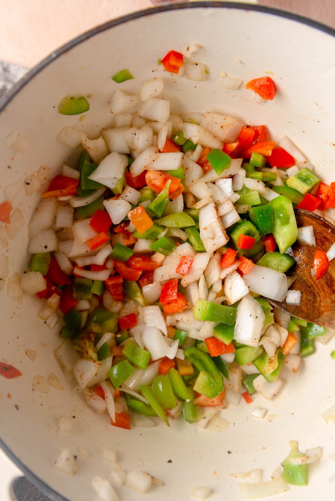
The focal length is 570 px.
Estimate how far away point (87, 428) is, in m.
0.31
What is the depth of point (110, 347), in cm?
32.4
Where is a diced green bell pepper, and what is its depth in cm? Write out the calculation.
Position in the image: (284, 222)
Edges: (280, 195), (286, 250)
Size in pixels = √((286 − 280)² + (250 − 195)²) = 55 px
True size ≈ 3.1 cm
Distance = focal length × true size ÷ size in pixels = 570 × 3.1 ÷ 55 = 32.1 cm
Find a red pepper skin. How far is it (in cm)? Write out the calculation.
Position in the image: (320, 264)
Edges: (317, 281), (321, 250)
Size in pixels = √((321 − 317)² + (281 − 250)²) = 31 px
True size ≈ 1.7 cm
Distance = focal length × true size ÷ size in pixels = 570 × 1.7 ÷ 31 = 31.3 cm
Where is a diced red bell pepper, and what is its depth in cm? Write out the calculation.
Position in the image: (61, 187)
Edges: (42, 195), (78, 181)
Size in pixels = √((78 − 42)² + (195 − 181)²) = 39 px
True size ≈ 2.1 cm
Distance = focal length × true size ÷ size in pixels = 570 × 2.1 ÷ 39 = 30.7 cm
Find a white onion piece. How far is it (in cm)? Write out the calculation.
Position in the image: (248, 321)
Edges: (248, 345), (250, 295)
Size in pixels = √((250 − 248)² + (345 − 295)²) = 50 px
True size ≈ 2.8 cm
Distance = focal length × true size ÷ size in pixels = 570 × 2.8 ÷ 50 = 31.9 cm
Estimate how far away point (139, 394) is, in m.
0.33
